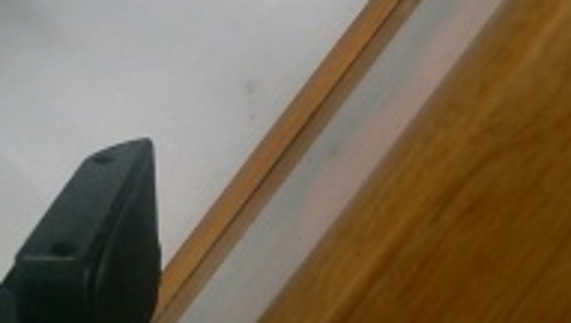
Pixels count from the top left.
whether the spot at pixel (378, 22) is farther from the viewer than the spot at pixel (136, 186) yes
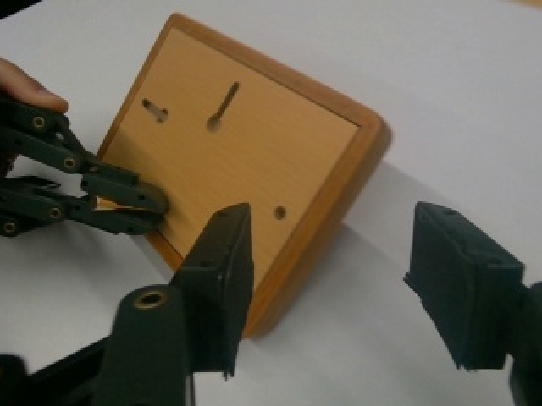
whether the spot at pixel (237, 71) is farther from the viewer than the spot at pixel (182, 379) yes
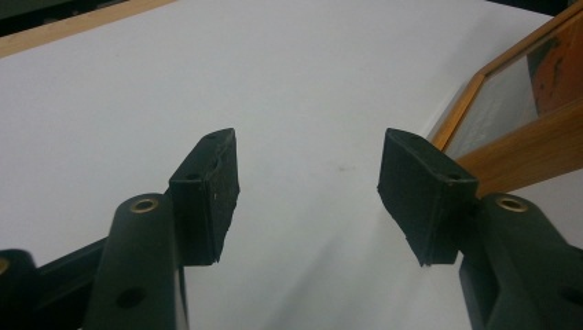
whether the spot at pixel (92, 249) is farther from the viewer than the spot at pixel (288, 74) no
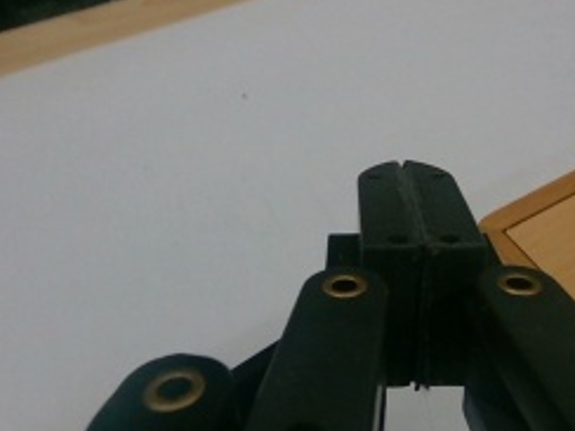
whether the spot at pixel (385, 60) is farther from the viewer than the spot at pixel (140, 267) yes
